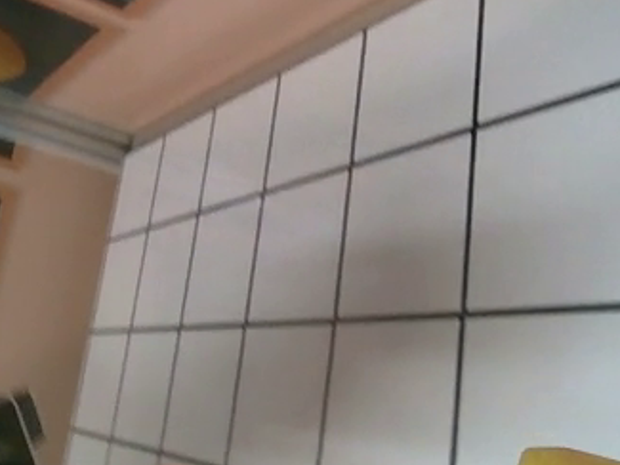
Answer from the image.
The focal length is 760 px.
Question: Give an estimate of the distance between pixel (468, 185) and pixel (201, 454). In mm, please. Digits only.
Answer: 284

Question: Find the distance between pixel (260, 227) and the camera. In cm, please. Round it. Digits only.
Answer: 56

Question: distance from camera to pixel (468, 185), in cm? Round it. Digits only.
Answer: 41

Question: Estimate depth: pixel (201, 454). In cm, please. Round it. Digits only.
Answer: 55

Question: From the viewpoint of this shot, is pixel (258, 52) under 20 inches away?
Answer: no

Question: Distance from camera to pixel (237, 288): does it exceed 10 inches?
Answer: yes

